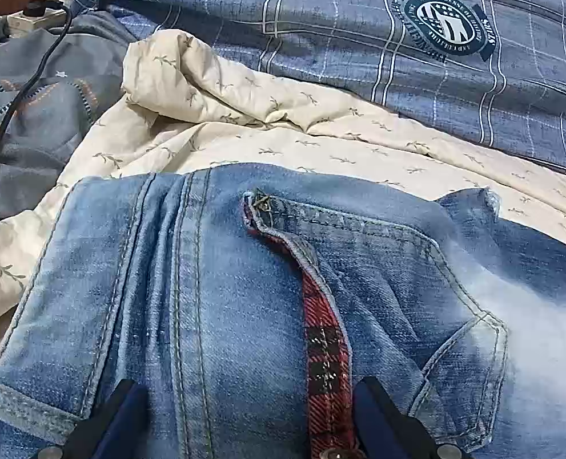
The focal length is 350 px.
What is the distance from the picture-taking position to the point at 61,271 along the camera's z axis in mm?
107

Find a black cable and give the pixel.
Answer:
(19, 90)

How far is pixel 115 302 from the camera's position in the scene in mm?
102

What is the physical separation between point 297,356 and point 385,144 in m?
0.315

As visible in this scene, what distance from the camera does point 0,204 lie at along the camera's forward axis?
182mm

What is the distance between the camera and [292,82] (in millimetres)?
423

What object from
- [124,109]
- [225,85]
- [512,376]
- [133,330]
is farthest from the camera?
[225,85]

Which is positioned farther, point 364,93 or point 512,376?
point 364,93

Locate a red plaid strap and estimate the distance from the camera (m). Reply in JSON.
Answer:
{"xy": [325, 352], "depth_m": 0.105}

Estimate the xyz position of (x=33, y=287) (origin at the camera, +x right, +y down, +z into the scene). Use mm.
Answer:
(-88, 17, 100)

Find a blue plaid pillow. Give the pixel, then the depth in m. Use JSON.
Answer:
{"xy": [390, 16], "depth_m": 0.388}

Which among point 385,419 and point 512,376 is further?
point 512,376

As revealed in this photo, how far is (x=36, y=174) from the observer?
21.8 centimetres

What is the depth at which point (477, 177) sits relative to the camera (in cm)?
33.9

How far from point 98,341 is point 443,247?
0.162 meters

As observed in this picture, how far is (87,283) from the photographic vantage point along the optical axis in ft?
0.347

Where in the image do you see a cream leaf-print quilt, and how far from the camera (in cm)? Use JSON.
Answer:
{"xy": [248, 130], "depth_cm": 35.4}

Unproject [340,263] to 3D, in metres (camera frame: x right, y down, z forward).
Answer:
(0.023, 0.013, 0.136)

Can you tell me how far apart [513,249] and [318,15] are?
0.345 metres

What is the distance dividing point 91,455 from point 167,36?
359 millimetres

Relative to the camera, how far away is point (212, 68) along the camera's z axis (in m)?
0.354
